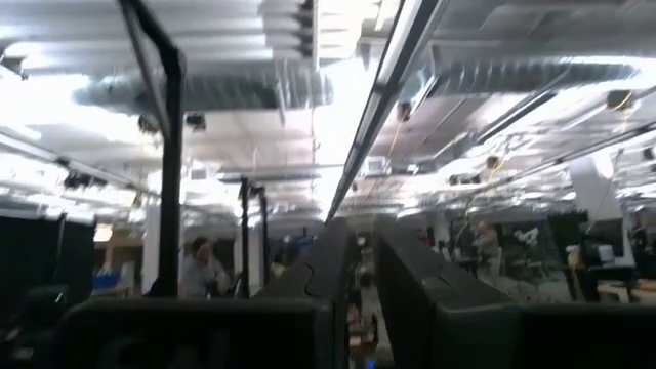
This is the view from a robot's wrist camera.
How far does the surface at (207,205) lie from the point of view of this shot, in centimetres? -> I'd estimate 528.5 centimetres.
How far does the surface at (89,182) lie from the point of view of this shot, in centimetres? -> I'd estimate 482.4 centimetres.
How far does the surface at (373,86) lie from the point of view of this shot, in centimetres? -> I'd estimate 280.4 centimetres.
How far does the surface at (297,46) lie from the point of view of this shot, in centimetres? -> I'd estimate 278.4 centimetres.
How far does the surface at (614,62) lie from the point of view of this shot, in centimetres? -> I'd estimate 283.8 centimetres.
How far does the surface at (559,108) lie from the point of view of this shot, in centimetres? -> I'd estimate 411.1 centimetres.
